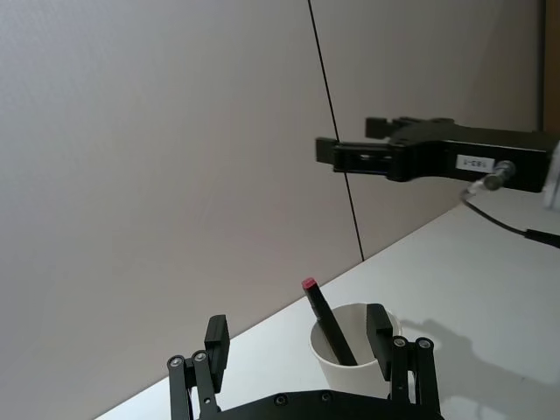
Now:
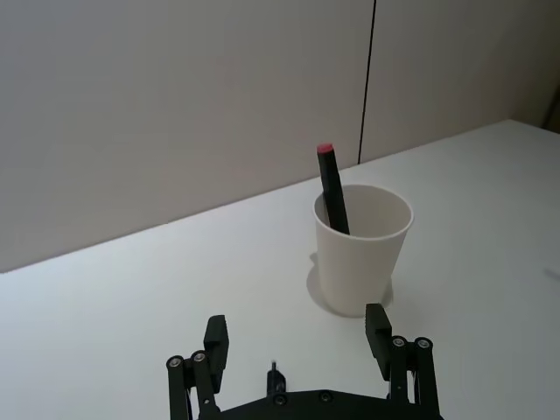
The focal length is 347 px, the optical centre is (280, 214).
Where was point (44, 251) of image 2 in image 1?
[91, 406]
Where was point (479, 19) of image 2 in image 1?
[434, 115]
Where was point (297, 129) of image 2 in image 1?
[295, 248]
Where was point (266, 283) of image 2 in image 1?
hidden
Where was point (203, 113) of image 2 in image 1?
[210, 256]
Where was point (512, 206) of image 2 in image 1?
[514, 277]
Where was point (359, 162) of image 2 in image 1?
[363, 259]
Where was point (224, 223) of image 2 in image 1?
[245, 348]
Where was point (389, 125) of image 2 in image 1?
[382, 220]
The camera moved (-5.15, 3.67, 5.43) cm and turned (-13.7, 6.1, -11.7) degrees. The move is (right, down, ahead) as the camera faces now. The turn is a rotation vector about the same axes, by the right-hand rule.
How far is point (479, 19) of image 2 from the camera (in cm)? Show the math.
Match in image 1: (434, 115)
Lens distortion: small
Without the rotation = (434, 115) rotated by (13.7, -6.1, 11.7) degrees = (429, 57)
Shift in x = 429 - 479 = -50 px
Pixels from centre = 429 - 280 = 149 px
Depth = (focal length * move right - pixels from centre * move ahead) / shift = (347 * (-5.15) - 149 * 5.43) / (-50) = (-1787.05 - 809.07) / (-50) = -2596.12 / (-50) = 51.9 cm
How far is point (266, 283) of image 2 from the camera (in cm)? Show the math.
Match in image 1: hidden, so can't triangulate
Depth by eye: about 33.7 cm
